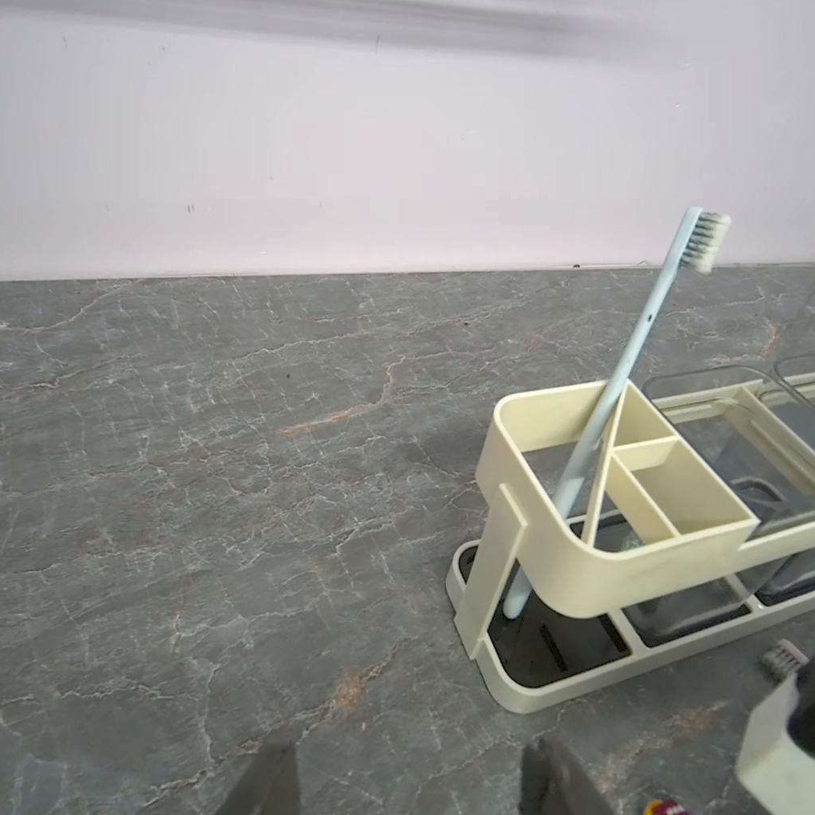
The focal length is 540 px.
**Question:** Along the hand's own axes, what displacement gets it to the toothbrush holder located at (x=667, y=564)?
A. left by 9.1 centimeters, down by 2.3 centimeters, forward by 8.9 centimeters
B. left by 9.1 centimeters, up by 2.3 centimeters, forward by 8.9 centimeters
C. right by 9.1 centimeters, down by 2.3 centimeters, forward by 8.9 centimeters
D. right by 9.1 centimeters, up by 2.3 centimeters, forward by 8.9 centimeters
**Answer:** C

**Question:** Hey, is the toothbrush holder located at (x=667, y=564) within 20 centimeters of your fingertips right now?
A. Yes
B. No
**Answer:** A

